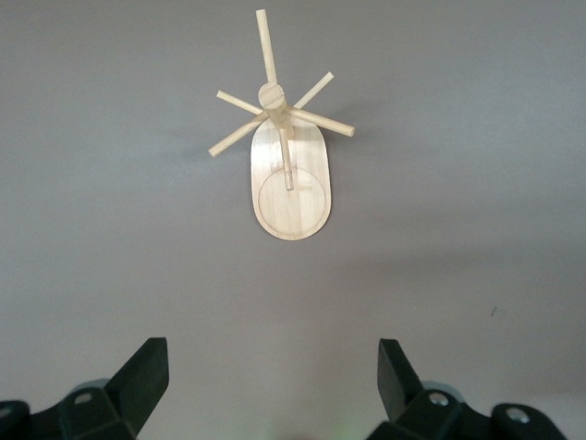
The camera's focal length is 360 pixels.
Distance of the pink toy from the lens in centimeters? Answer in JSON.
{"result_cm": null}
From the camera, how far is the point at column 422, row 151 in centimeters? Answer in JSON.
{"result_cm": 62.4}
